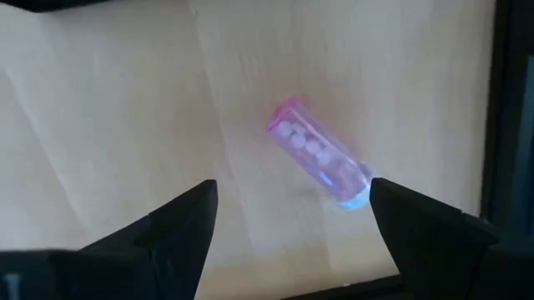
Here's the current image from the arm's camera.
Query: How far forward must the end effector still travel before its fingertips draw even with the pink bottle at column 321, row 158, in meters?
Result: About 0.047 m.
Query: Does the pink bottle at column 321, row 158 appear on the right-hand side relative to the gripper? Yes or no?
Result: Yes.
